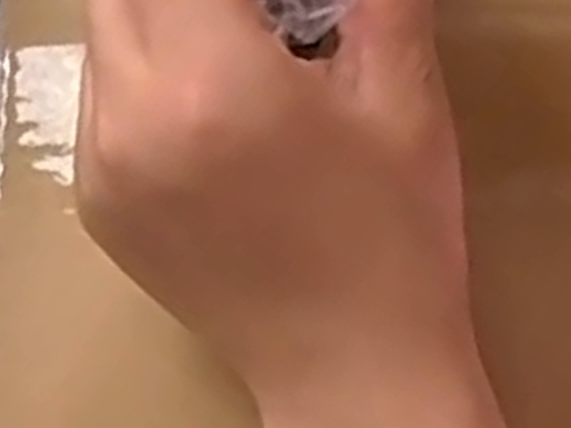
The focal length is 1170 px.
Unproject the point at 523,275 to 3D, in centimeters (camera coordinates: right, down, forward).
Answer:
(5.7, 1.5, 28.9)

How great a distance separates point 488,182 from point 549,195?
0.056ft

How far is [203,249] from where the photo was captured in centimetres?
22.1

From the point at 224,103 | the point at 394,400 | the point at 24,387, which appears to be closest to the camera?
the point at 224,103

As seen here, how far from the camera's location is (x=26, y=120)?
0.289 m

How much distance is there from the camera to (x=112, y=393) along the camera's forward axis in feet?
0.903

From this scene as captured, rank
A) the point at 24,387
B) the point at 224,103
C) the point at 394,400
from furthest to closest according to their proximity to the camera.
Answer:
the point at 24,387 → the point at 394,400 → the point at 224,103

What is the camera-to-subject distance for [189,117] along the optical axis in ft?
0.662

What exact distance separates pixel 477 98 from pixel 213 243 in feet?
0.348

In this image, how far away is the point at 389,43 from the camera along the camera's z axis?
22.8 cm

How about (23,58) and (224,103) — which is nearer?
(224,103)

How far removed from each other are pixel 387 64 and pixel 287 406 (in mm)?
71

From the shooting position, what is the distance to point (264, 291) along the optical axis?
224 mm

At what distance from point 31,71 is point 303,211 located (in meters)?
0.114

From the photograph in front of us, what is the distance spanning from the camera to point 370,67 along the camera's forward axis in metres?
0.227

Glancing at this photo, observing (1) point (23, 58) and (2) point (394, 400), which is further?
(1) point (23, 58)

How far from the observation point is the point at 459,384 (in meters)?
0.231

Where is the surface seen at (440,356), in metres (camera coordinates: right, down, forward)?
(0.029, 0.027, 0.229)

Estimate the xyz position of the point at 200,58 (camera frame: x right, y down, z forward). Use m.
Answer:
(-0.015, -0.027, 0.202)

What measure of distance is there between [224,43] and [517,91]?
4.84 inches

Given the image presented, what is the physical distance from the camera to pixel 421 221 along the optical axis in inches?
8.92

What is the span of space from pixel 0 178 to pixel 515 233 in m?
0.127
